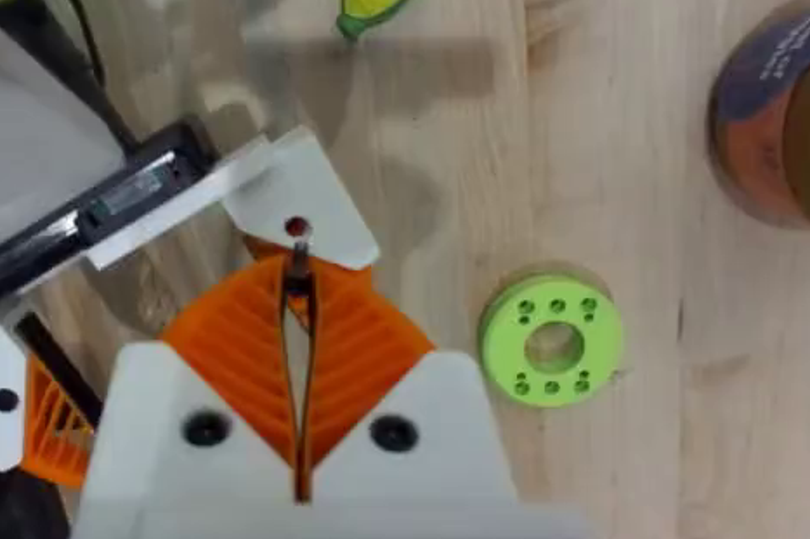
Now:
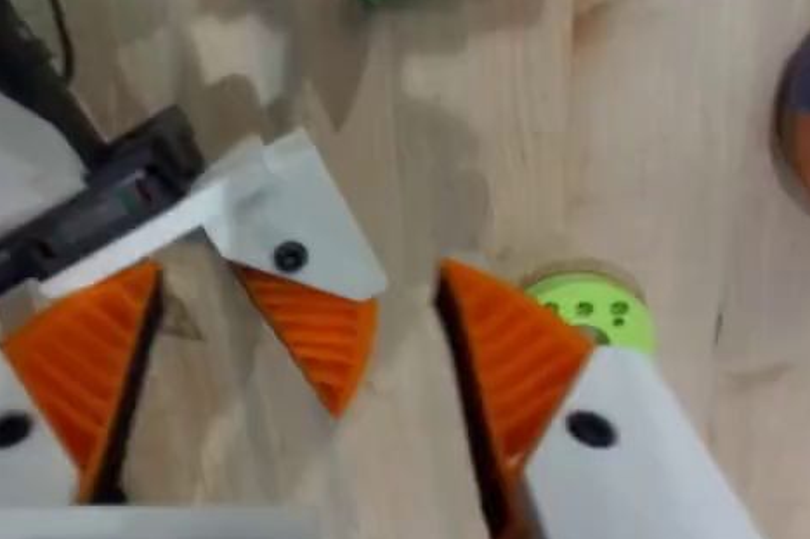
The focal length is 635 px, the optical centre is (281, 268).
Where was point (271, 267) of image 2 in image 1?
[280, 236]
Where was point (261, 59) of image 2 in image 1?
[256, 90]
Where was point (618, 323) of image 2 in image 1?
[588, 318]
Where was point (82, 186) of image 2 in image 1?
[122, 166]
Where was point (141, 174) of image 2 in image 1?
[171, 155]
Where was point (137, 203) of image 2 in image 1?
[169, 179]
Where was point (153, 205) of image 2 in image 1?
[181, 181]
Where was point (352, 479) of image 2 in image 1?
hidden
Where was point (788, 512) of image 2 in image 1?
[763, 502]
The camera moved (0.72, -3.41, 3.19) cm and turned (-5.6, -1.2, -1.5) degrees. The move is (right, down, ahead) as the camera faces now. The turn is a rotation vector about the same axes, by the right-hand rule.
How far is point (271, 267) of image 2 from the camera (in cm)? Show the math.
In image 1: (280, 236)
Lens distortion: small
Without the rotation = (280, 236) rotated by (5.6, 1.2, 1.5) degrees = (295, 173)
Disparity in y = 173 − 267 = -94 px
Pixels from centre = 173 − 268 = -95 px
Depth = (focal length × move down − pixels from centre × move ahead) / disparity = (635 × (-3.41) − (-95) × 3.19) / (-94) = (-2165.35 − (-303.05)) / (-94) = -1862.3 / (-94) = 19.8 cm
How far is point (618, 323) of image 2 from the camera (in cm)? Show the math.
In image 1: (588, 318)
Lens distortion: small
Without the rotation = (588, 318) rotated by (5.6, 1.2, 1.5) degrees = (603, 264)
Disparity in y = 264 − 323 = -59 px
Pixels from centre = 264 − 268 = -4 px
Depth = (focal length × move down − pixels from centre × move ahead) / disparity = (635 × (-3.41) − (-4) × 3.19) / (-59) = (-2165.35 − (-12.76)) / (-59) = -2152.59 / (-59) = 36.5 cm
